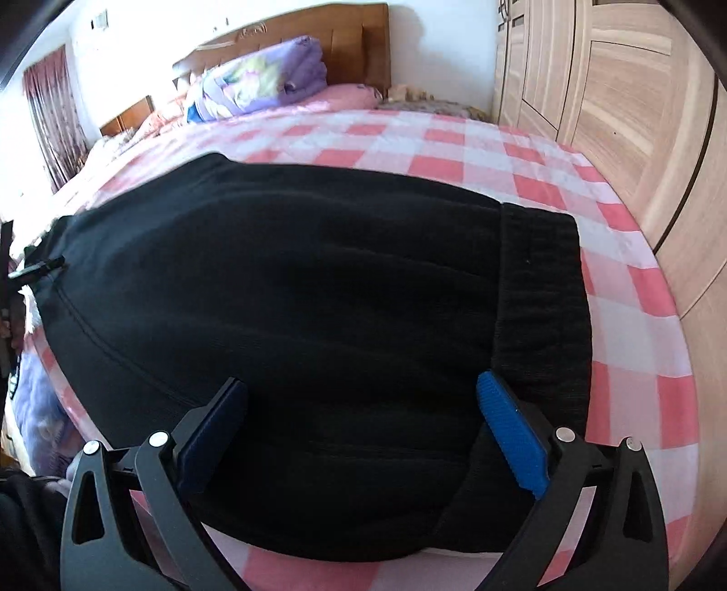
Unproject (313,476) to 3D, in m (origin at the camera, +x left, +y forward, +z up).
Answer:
(0.019, 0.090, -0.063)

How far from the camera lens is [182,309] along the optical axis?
0.14 metres

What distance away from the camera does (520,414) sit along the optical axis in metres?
0.07

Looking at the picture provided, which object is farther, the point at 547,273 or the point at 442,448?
the point at 547,273

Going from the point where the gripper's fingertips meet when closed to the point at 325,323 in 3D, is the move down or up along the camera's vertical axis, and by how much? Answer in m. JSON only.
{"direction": "up", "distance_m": 0.029}

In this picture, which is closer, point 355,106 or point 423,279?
point 423,279

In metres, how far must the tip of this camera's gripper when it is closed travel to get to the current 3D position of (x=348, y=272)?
0.05

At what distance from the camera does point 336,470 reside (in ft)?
0.30

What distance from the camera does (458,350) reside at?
0.12m

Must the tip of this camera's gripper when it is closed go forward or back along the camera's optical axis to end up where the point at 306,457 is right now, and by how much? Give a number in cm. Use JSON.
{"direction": "back", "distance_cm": 3.5}

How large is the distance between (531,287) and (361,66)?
5.468 ft

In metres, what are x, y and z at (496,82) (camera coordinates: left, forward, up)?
(-0.694, 1.014, 1.168)

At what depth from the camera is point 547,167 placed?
269 millimetres

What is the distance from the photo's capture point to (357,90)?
1104 mm

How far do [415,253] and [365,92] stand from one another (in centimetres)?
141.6

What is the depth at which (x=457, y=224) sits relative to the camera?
0.512 ft

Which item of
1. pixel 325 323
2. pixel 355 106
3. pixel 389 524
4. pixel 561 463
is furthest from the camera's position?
pixel 355 106

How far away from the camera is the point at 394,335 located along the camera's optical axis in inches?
4.74

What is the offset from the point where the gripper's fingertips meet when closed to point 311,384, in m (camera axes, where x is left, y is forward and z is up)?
(0.022, -0.021, 0.005)

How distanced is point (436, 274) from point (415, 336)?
0.03 metres

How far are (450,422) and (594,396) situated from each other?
9.7cm

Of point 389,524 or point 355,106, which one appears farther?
point 355,106

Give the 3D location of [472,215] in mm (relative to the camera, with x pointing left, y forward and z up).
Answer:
(-67, 161, 56)

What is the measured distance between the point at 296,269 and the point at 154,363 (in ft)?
0.30

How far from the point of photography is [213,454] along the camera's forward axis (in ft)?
0.24

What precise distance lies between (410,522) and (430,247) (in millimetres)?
129

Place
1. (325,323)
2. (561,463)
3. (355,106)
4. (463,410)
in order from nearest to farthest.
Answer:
(561,463), (463,410), (325,323), (355,106)
